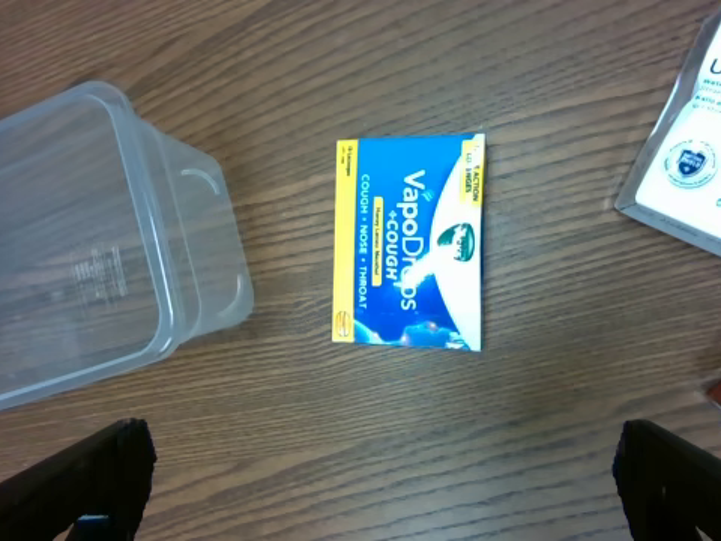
What's the 3D distance pixel (633, 433) to pixel (493, 259), in m?
0.190 m
What's the spatial distance between pixel (90, 317) and pixel (72, 206), in m?
0.080 m
Of the two, pixel (2, 36) and pixel (625, 199), which one is farther back?
pixel (2, 36)
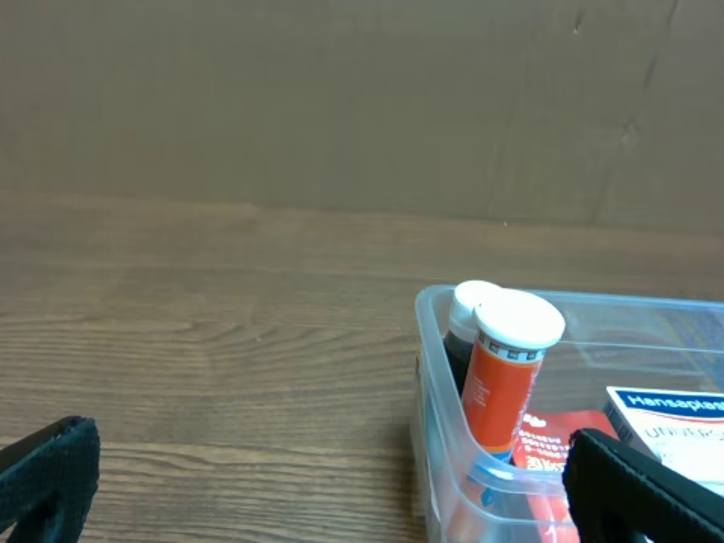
What's the 3D distance pixel (432, 180) to pixel (30, 213), in m?
0.461 m
What's the spatial distance between pixel (510, 445) and pixel (88, 386), in m?
0.267 m
Of the two, pixel (489, 38) and pixel (214, 504), which one is farther back?
pixel (489, 38)
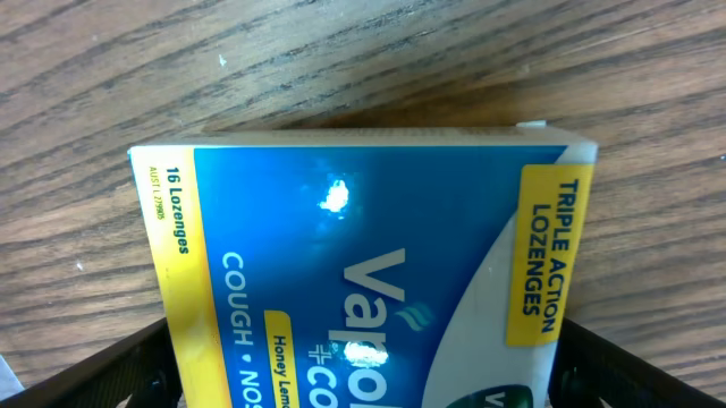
What's the 3D distance pixel (361, 272) to pixel (313, 34), in m?
0.054 m
What's the spatial distance between pixel (248, 277) and pixel (445, 78), in m?
0.060 m
